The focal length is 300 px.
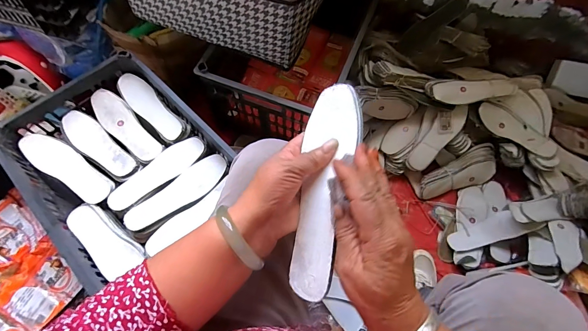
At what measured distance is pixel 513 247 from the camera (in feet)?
2.654

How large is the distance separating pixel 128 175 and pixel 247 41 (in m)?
0.393

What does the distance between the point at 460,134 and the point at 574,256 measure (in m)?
0.372

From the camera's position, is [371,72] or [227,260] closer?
[227,260]

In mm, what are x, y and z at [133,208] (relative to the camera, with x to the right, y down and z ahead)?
(-329, 88, 626)

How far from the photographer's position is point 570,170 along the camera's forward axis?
853 mm

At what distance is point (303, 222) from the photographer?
1.036ft

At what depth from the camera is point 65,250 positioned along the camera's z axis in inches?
21.47

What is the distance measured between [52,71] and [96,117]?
1.051 feet

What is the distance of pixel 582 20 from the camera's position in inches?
36.53

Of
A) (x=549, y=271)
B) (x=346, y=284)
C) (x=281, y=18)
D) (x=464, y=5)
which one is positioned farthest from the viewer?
(x=464, y=5)

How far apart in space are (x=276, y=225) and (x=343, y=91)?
15.7cm

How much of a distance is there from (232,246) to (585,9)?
4.041 ft

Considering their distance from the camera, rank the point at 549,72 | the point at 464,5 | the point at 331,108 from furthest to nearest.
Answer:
1. the point at 549,72
2. the point at 464,5
3. the point at 331,108

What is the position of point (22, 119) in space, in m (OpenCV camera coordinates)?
(-0.594, -0.101, 0.669)

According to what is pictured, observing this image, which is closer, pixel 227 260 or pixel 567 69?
pixel 227 260

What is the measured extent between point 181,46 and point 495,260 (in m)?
0.979

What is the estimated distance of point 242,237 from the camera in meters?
0.288

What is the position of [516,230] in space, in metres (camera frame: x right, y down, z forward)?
(0.542, 0.160, 0.744)

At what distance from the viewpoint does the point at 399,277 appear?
9.16 inches

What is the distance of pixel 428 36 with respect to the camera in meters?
0.949

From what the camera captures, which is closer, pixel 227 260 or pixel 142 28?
pixel 227 260

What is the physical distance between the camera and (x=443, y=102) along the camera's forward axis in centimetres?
81.8
